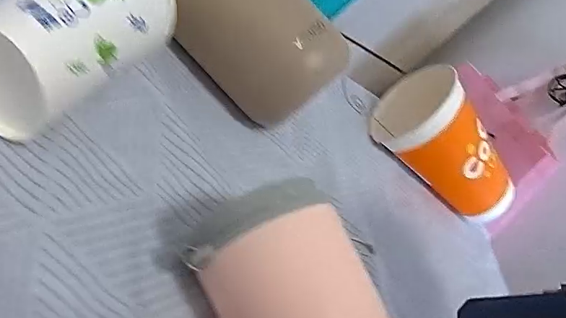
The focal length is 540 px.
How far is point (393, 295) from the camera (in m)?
0.323
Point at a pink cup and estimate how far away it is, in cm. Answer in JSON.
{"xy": [290, 291], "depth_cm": 18.3}
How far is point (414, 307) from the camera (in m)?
0.335
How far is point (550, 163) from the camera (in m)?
0.847
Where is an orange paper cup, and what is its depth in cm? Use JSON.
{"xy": [427, 122], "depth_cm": 39.4}
